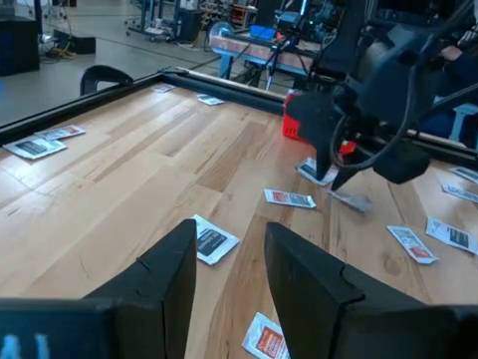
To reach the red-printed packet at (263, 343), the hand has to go right.
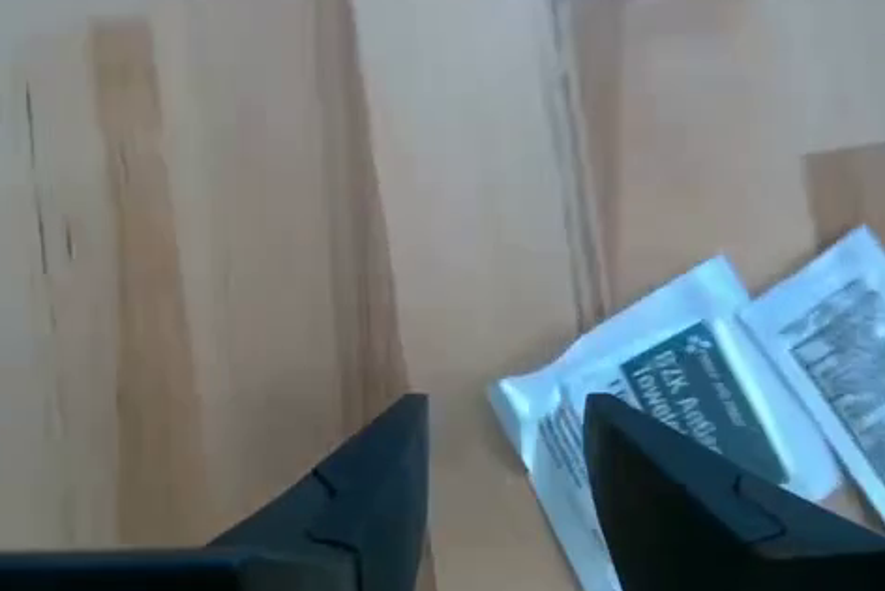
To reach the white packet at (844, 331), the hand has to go right.
